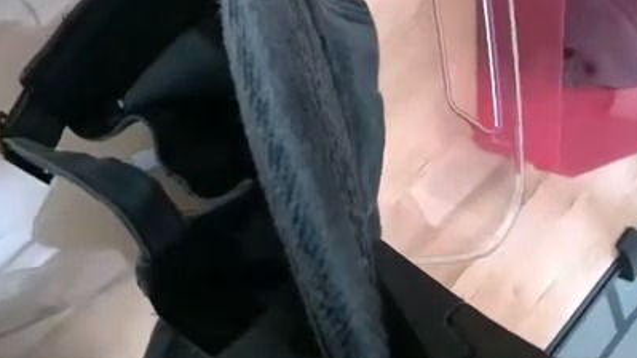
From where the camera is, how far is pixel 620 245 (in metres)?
0.501

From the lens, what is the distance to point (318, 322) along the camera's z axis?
2.67 inches

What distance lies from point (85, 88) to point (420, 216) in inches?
9.81

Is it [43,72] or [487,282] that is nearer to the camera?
[43,72]

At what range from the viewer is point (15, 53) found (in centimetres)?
21.3

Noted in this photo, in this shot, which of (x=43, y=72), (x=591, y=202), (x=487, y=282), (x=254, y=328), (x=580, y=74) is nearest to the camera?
(x=254, y=328)

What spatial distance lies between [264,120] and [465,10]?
0.302 metres

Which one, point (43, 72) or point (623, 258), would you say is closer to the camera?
point (43, 72)

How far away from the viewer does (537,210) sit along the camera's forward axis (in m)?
0.424

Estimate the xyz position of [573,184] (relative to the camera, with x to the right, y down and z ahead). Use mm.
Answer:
(218, 5, 444)

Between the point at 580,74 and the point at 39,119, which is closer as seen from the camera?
the point at 39,119

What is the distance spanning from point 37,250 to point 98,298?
1.51 inches

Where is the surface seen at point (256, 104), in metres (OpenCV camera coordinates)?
(-0.009, -0.011, 0.075)

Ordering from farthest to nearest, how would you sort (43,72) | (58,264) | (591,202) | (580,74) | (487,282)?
(591,202), (487,282), (580,74), (58,264), (43,72)

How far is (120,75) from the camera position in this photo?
16.0 centimetres

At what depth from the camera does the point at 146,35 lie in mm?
158

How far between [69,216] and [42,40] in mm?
80

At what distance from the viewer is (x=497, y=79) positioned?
0.342 meters

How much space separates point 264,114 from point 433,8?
0.920 ft

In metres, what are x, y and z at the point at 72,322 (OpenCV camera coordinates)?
(-0.120, 0.070, 0.249)

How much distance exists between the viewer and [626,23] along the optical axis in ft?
0.892

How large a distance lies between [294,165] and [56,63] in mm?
117

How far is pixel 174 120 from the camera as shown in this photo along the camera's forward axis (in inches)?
6.60
